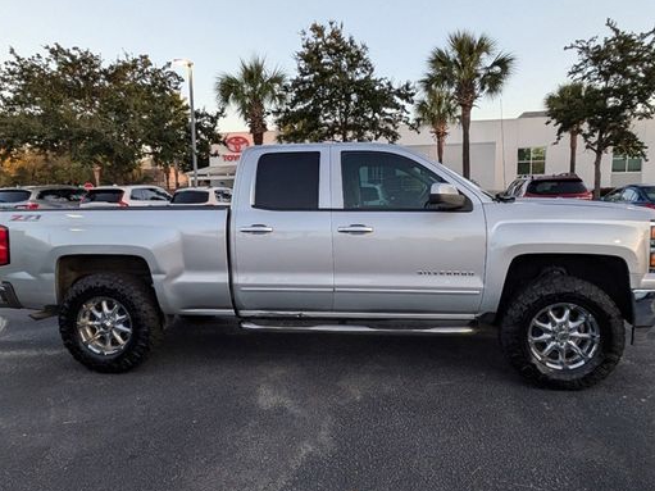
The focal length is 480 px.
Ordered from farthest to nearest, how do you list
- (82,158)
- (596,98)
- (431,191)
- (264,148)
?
(82,158)
(596,98)
(264,148)
(431,191)

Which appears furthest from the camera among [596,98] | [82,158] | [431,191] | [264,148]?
[82,158]

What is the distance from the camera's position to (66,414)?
368 centimetres

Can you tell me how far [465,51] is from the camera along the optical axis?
19.5m

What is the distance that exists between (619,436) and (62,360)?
191 inches

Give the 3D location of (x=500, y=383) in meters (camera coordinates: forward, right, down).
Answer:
(3.98, 1.44, 1.15)

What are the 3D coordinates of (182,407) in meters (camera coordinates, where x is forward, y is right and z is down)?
(3.73, -1.11, 1.24)

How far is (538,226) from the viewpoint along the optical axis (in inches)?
149

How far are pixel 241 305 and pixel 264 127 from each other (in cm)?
1939

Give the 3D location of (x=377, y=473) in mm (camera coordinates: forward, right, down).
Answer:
(2839, 296, 1346)

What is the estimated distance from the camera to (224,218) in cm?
418

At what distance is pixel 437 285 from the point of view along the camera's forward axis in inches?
156

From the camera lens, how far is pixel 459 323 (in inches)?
157

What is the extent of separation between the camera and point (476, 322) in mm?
4032

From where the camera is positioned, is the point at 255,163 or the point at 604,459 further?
the point at 255,163

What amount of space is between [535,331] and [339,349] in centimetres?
189

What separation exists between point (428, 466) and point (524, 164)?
30806 millimetres

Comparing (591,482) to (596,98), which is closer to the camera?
(591,482)

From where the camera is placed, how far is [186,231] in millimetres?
4200

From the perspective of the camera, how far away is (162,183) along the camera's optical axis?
153 ft

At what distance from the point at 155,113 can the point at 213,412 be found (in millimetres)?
19201

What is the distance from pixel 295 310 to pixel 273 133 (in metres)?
32.1

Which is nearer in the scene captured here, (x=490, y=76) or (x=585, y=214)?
(x=585, y=214)
